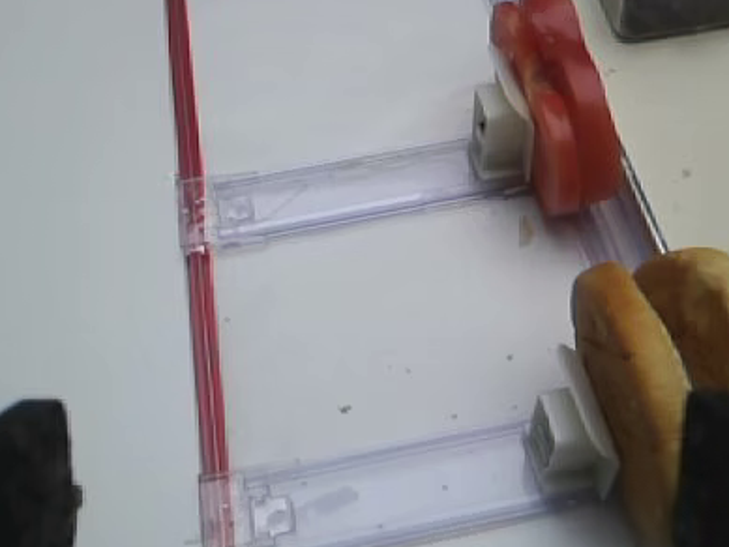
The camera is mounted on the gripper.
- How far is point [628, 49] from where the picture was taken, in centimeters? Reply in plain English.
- The camera sees point [628, 49] at a depth of 43.9 centimeters.
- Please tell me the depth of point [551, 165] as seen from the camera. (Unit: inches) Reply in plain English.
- From where the picture was taken, point [551, 165] is about 13.8 inches away.
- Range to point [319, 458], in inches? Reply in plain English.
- Along the camera's viewing axis, point [319, 458] is 13.6 inches out.
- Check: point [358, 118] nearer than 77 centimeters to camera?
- Yep
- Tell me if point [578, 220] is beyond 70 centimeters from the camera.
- Nope
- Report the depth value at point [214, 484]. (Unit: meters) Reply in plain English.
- Measured from the camera, point [214, 484] is 0.342 meters away.
